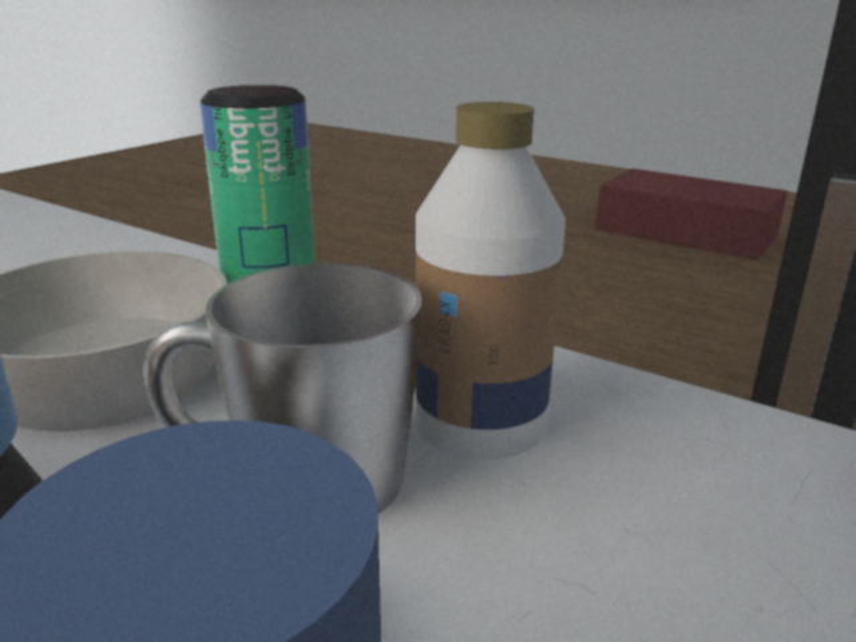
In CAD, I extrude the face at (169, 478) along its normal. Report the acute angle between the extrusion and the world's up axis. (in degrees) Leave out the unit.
0

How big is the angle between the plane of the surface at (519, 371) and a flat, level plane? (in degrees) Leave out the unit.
90

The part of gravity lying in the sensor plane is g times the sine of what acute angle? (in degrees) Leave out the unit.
65

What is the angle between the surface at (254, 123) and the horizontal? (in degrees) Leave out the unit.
90

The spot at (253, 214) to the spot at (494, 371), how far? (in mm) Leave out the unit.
159

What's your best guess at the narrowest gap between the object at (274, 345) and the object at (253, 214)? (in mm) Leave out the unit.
87

